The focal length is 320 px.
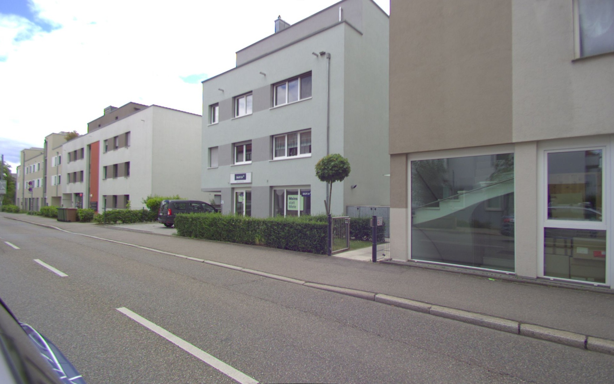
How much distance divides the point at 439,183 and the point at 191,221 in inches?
372

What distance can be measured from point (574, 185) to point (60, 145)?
63.5 metres

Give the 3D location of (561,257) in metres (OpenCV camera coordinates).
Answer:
(4.71, 1.17, 5.80)

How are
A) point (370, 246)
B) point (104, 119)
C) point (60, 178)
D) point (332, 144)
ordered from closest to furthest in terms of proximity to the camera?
1. point (370, 246)
2. point (332, 144)
3. point (104, 119)
4. point (60, 178)

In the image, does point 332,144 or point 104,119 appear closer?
point 332,144

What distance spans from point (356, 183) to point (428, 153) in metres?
7.29

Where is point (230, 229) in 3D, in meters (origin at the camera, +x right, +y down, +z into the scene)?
(-2.56, 1.34, 11.39)

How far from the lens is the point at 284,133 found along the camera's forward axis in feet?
54.1

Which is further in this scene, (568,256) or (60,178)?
(60,178)

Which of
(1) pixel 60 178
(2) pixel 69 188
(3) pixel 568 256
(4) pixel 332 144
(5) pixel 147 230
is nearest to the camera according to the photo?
(3) pixel 568 256

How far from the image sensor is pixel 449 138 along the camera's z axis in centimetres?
688

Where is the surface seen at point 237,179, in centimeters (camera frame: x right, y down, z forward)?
(-384, -68, 1877)

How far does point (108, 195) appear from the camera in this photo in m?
33.1

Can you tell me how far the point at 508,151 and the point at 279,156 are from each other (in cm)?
1398

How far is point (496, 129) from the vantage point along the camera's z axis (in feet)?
20.6

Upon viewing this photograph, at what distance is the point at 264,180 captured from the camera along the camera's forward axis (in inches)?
681

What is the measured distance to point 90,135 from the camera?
3772cm

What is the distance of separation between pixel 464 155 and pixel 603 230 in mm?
2607

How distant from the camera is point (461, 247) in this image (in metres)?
8.49

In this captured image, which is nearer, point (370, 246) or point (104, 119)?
point (370, 246)

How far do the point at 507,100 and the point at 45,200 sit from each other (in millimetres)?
66951

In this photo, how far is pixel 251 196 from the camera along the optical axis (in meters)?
18.0

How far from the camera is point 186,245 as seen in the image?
1127cm
